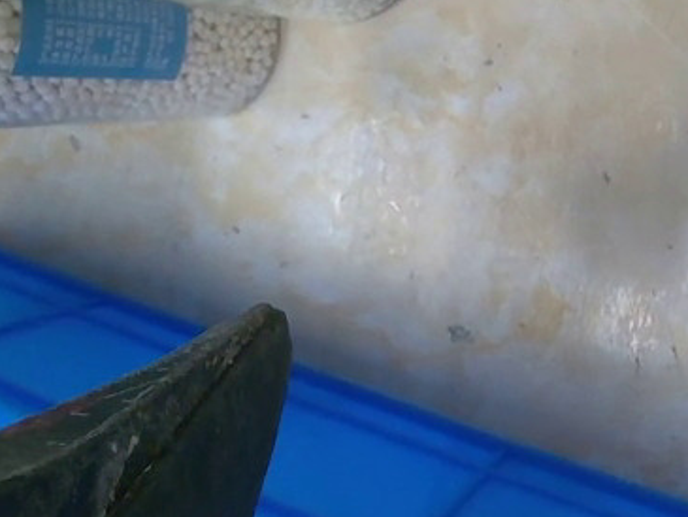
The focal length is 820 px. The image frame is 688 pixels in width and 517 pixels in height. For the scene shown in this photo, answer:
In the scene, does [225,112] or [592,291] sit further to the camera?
[225,112]

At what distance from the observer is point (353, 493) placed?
21.0 centimetres

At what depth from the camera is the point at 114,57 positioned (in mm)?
220

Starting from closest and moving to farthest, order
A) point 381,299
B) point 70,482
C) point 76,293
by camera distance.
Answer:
point 70,482
point 381,299
point 76,293

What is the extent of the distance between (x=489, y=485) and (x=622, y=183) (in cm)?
9.1

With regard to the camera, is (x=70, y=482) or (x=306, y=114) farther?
(x=306, y=114)

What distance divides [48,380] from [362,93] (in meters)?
0.121

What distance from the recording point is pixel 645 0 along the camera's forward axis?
0.671 ft

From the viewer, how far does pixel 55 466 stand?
8.6 centimetres

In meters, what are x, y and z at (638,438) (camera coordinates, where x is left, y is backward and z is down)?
(-0.085, -0.229, 0.053)

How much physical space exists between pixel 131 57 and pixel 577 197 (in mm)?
125

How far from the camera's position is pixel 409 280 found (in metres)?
0.261

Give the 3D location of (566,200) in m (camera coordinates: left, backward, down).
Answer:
(-0.064, -0.227, -0.016)

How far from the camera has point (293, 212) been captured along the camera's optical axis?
0.921 feet

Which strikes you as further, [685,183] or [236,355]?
[685,183]

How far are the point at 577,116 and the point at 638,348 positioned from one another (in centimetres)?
6.9

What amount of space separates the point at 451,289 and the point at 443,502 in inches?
2.68

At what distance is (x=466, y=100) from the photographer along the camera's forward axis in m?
0.239

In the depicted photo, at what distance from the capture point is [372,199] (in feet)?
0.862

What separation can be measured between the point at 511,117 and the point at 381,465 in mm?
103

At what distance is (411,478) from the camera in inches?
8.65

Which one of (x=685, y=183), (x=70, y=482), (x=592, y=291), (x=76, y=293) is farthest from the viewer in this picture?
(x=76, y=293)

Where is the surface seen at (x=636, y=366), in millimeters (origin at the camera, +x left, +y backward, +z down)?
(-84, -225, 32)
